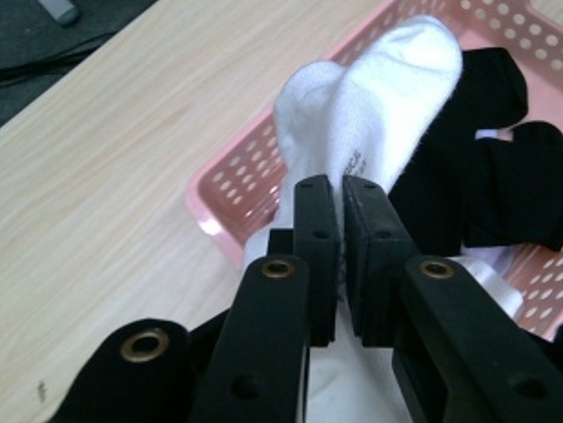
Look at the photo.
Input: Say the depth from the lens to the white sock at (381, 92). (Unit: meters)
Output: Roughly 0.143 m.
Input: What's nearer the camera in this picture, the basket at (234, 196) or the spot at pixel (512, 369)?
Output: The spot at pixel (512, 369).
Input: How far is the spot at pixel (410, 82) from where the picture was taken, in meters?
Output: Roughly 0.147 m.
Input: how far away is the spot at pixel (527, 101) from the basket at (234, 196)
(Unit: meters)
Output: Roughly 0.243 m.
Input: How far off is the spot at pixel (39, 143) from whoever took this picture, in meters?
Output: Roughly 0.370 m.
